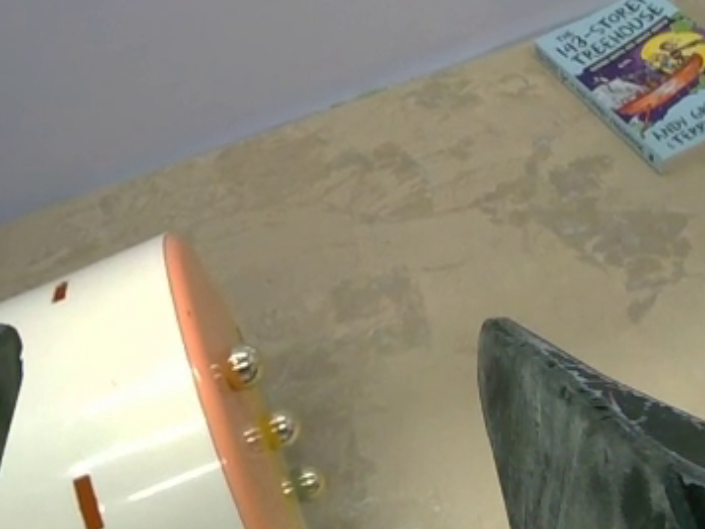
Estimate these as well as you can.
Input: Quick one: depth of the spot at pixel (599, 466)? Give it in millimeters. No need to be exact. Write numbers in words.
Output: ninety-eight millimetres
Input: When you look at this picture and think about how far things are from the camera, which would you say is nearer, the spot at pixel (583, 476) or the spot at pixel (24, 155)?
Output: the spot at pixel (583, 476)
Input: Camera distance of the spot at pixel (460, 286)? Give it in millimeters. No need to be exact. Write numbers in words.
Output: six hundred thirty-seven millimetres
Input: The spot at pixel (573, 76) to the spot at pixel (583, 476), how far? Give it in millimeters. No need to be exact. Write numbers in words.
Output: six hundred ninety-five millimetres
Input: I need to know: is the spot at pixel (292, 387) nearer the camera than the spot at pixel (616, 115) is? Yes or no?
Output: yes
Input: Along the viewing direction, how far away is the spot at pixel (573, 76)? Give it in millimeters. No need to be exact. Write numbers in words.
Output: seven hundred forty-one millimetres
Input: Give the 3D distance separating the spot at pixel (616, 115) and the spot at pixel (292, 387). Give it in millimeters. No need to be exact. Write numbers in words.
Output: three hundred seventy-eight millimetres
